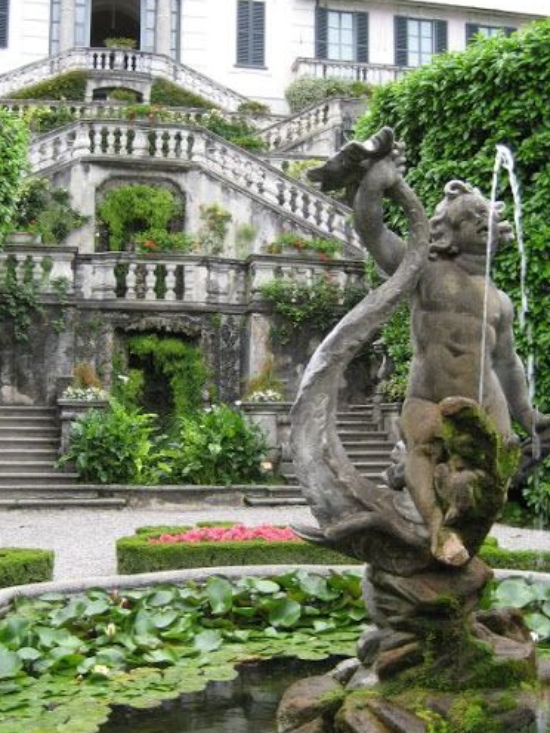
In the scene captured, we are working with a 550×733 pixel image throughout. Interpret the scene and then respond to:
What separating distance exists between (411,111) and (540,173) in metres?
2.09

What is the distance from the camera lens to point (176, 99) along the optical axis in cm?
2481

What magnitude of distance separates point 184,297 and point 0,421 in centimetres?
374

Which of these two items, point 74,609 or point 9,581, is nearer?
point 74,609

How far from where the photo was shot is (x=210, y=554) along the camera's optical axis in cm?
695

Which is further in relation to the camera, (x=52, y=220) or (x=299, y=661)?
(x=52, y=220)

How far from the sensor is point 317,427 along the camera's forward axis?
12.3 ft

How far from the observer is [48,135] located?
1889 centimetres

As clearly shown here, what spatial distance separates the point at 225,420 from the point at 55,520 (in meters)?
3.10

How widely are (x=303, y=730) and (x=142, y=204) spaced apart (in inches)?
618

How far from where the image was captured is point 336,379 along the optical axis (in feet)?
12.5

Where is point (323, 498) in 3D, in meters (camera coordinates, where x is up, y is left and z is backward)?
(-0.51, -0.19, -3.62)

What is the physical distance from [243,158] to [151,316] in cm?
488

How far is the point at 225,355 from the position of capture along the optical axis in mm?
15668

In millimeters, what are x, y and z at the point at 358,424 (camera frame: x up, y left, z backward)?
(-903, -1292, -14520)

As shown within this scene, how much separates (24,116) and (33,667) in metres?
19.7

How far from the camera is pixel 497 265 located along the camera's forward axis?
10.5 meters

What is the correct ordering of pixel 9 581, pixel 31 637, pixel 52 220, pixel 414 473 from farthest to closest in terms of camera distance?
pixel 52 220 > pixel 9 581 > pixel 31 637 > pixel 414 473

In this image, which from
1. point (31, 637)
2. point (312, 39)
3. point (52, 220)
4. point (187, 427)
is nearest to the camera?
point (31, 637)

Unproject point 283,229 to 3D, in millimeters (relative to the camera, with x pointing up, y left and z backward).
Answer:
(2650, -157, -18152)

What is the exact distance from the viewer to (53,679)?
4.29 m

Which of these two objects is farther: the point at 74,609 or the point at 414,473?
the point at 74,609

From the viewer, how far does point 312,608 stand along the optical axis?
5422 millimetres
